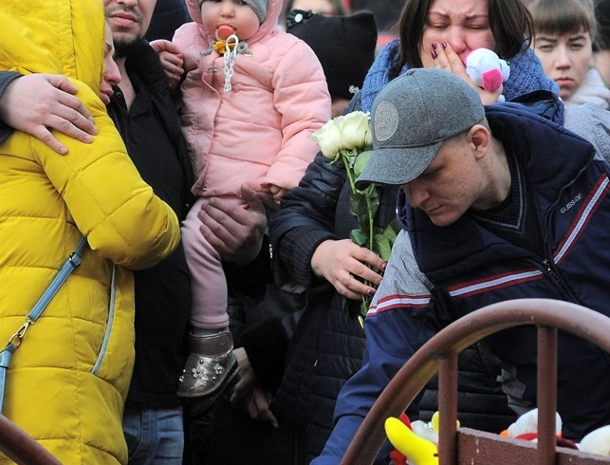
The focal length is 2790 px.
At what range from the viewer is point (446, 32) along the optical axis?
747cm

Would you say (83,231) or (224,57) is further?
(224,57)

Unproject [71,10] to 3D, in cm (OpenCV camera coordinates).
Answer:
(-58, -55, 700)

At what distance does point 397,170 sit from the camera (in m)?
5.87

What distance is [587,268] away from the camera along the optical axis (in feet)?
19.7

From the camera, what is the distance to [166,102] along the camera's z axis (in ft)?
25.7

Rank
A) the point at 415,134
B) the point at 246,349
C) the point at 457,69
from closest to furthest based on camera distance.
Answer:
the point at 415,134, the point at 457,69, the point at 246,349

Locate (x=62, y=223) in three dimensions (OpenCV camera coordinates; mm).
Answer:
(-587, -22, 6750)

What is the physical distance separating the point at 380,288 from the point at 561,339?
63 cm

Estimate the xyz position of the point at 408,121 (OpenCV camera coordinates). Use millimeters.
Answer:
(219, -234, 5906)

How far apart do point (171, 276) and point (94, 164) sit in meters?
0.79

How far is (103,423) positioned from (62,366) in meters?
0.18

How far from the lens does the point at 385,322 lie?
6.33 m

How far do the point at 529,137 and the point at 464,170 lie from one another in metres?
0.23

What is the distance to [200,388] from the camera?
25.3 ft

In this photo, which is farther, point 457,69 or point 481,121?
point 457,69

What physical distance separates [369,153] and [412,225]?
3.19 ft

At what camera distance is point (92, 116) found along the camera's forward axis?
687 cm

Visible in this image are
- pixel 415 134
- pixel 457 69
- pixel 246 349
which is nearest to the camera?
pixel 415 134

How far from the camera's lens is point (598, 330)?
401 cm

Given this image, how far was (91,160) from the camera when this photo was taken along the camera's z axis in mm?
6707

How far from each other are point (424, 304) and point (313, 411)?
1443mm
